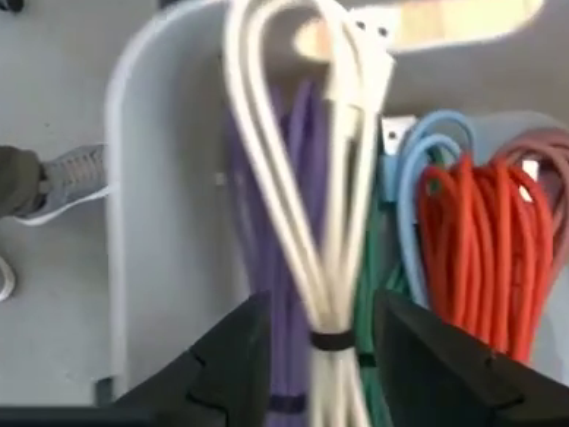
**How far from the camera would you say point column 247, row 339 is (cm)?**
7.6 cm

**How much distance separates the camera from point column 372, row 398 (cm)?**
13.4 cm

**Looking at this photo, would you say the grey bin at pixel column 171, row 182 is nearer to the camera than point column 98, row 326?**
yes

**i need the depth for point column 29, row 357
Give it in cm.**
105.1 cm

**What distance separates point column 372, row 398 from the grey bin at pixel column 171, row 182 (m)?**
0.083 m

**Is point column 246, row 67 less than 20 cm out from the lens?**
yes

